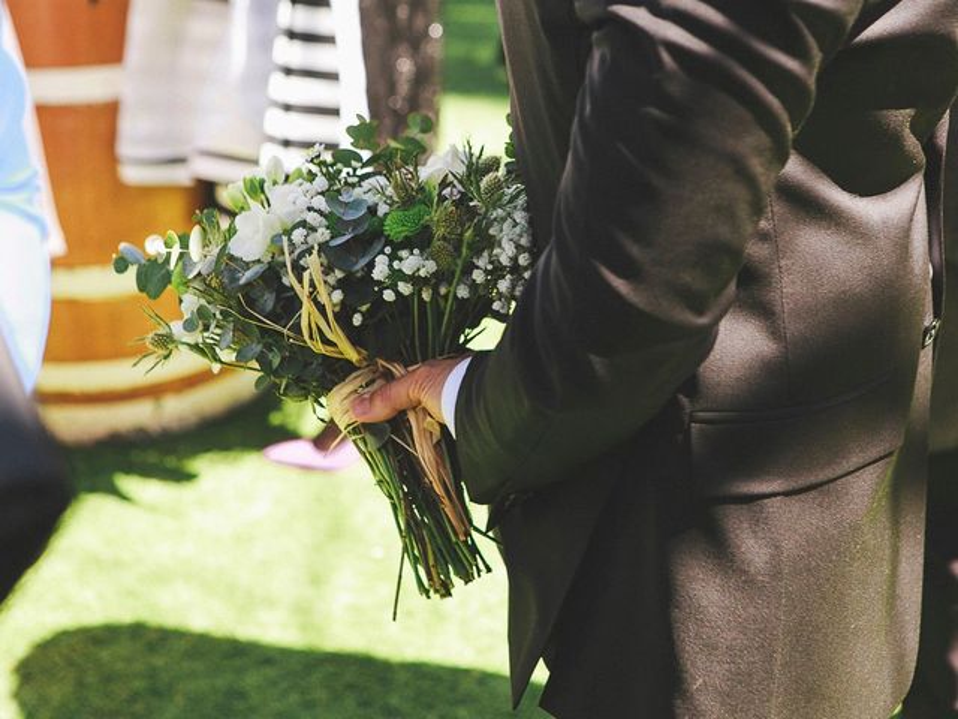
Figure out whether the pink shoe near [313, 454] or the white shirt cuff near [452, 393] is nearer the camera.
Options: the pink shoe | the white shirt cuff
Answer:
the white shirt cuff
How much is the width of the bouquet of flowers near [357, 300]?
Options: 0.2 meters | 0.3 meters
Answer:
0.3 meters
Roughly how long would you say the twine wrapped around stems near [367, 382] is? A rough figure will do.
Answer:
0.3 meters.
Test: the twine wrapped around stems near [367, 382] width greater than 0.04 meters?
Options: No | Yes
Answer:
Yes
